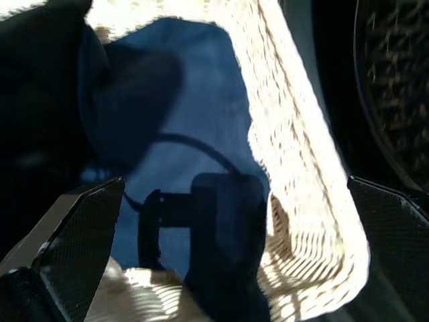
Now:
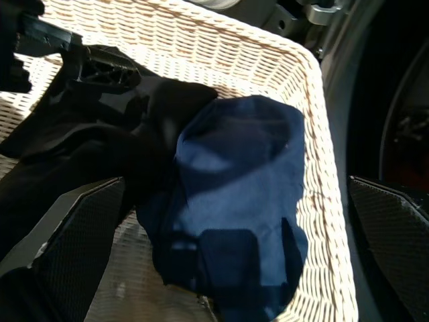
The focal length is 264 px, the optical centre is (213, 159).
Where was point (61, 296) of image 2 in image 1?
on the gripper
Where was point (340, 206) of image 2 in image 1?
[324, 130]
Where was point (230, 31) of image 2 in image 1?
out of view
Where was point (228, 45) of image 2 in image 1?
out of view
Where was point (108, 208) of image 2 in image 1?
on the gripper
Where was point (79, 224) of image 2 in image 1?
on the gripper
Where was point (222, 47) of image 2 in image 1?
out of view
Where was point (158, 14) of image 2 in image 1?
out of view
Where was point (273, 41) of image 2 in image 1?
out of view
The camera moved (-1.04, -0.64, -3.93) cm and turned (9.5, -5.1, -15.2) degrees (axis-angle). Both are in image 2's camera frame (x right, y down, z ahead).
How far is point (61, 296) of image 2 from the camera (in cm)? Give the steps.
Match in image 1: it moves with the camera, so can't triangulate
Depth ≈ 6.5 cm
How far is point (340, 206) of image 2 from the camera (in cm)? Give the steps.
Match in image 1: (324, 130)
Lens distortion: small
Corrected for the turn = (324, 130) rotated by (-9.5, 5.1, 15.2) degrees = (351, 208)
Shift in x = 351 - 340 = 11 px
Pixels from centre = 351 - 213 = 138 px
Depth = (focal length * move right - pixels from centre * move ahead) / shift = (264 * (-1.04) - 138 * (-3.93)) / 11 = (-274.56 - (-542.34)) / 11 = 267.78 / 11 = 24.3 cm
